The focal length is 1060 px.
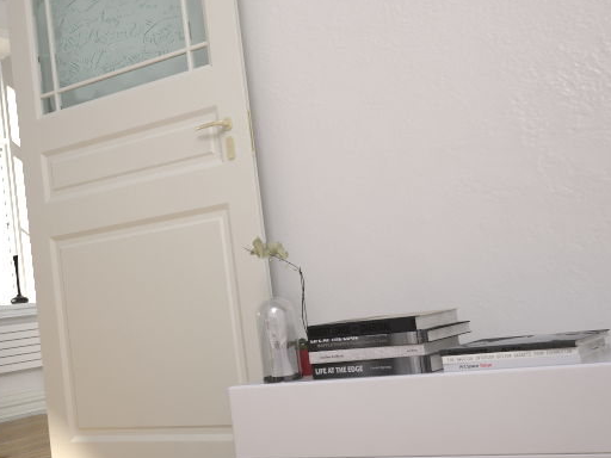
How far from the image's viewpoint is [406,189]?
10.6 ft

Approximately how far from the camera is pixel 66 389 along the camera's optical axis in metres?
3.83

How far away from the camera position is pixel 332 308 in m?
3.36

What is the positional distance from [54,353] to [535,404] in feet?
6.53

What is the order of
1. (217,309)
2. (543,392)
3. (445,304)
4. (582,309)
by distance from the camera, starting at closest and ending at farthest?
(543,392) → (582,309) → (445,304) → (217,309)

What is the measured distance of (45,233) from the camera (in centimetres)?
387

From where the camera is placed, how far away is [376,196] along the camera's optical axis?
328 centimetres

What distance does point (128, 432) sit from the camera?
12.0ft

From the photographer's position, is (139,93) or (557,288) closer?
(557,288)

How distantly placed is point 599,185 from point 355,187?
0.75 meters

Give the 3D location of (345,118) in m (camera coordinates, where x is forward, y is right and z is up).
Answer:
(3.33, 0.12, 0.35)

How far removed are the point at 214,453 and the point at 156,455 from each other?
26 cm

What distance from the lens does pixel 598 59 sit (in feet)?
9.65

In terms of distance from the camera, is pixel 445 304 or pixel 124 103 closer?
pixel 445 304

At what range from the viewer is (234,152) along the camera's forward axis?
131 inches

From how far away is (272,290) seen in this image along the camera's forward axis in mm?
3471

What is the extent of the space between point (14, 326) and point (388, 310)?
4.96 m

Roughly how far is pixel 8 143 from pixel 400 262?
5.86 meters

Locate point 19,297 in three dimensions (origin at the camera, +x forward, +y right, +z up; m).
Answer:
(7.96, -2.18, -0.52)

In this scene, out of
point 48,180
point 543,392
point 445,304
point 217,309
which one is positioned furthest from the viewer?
point 48,180

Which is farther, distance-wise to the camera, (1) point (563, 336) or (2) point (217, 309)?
(2) point (217, 309)

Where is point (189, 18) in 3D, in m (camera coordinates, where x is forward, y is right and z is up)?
(3.46, -0.38, 0.69)

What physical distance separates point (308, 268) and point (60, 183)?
3.42ft
